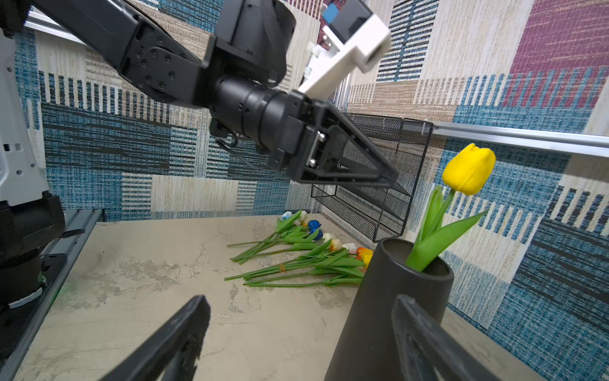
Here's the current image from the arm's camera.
Query: Say whether the spot at pixel (214, 320) sits closer to the lens than the spot at pixel (231, 197) does.
A: Yes B: No
Result: A
Query: How far is the spot at pixel (77, 350) from me, looking through this camera?
A: 0.132 m B: 0.271 m
Result: B
Query: Say the depth of the spot at pixel (278, 263).
A: 0.288 m B: 0.977 m C: 0.530 m
Result: C
Query: Which is closer to the camera if you compare the spot at pixel (290, 168) and the spot at pixel (401, 333)?
A: the spot at pixel (290, 168) B: the spot at pixel (401, 333)
Result: B
